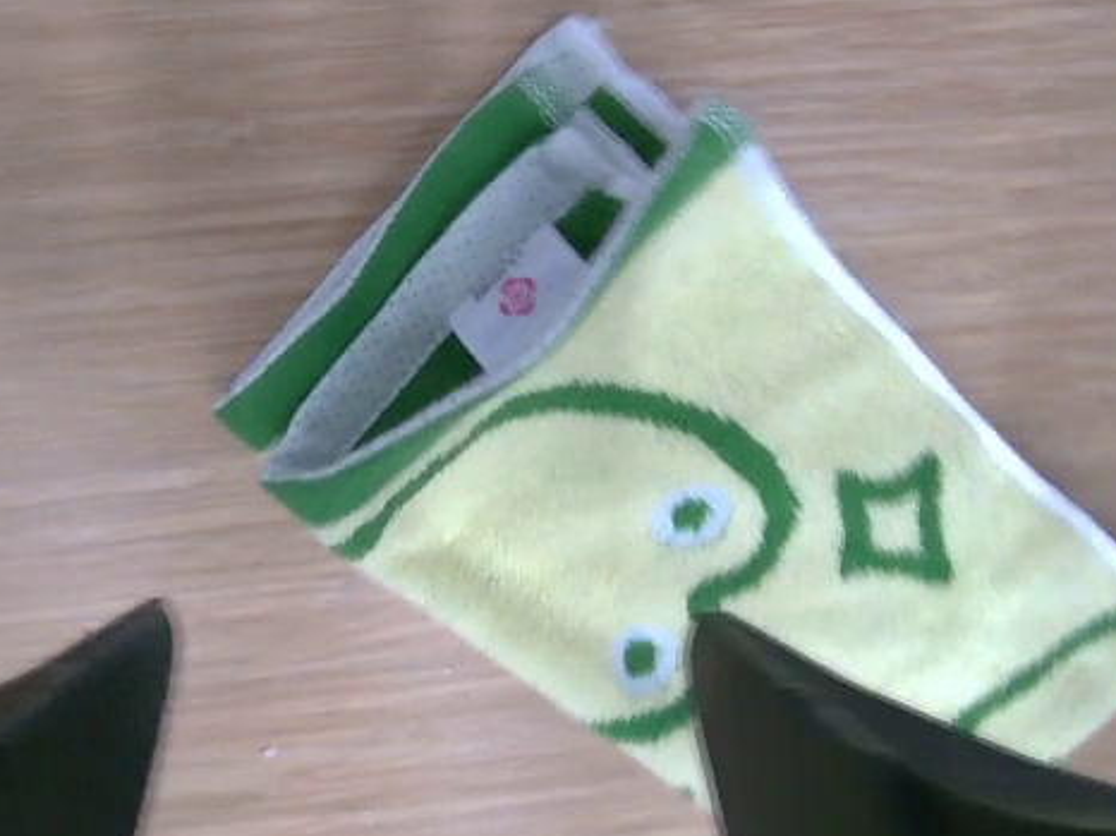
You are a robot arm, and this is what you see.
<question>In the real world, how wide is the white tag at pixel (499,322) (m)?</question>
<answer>0.017 meters</answer>
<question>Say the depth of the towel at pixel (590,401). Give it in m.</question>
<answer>0.228 meters</answer>
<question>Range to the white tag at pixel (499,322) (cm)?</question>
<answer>22.3 centimeters</answer>
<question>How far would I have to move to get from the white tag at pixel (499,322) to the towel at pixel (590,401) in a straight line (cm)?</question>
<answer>2.9 centimeters</answer>
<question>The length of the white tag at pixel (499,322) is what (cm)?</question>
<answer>3.4 centimeters</answer>
